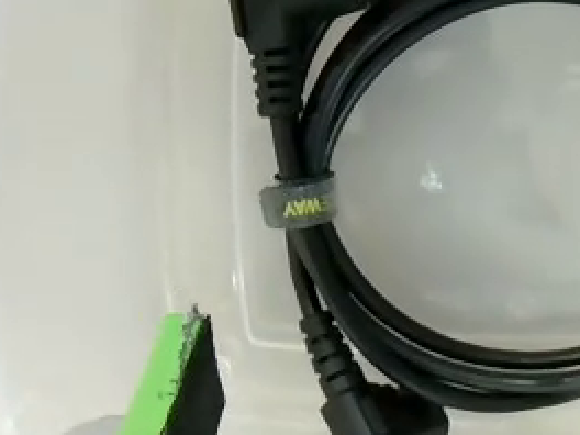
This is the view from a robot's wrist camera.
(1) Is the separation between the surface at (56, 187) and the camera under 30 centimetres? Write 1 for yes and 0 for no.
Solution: 1
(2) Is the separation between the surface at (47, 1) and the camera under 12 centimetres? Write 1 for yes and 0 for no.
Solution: 0
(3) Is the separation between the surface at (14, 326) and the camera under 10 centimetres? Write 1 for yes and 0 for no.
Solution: 0
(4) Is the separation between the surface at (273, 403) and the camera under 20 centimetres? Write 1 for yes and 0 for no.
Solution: 0
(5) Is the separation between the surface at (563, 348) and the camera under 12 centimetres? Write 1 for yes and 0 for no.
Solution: 0
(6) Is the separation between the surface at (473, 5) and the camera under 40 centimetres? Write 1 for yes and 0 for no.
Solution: 1
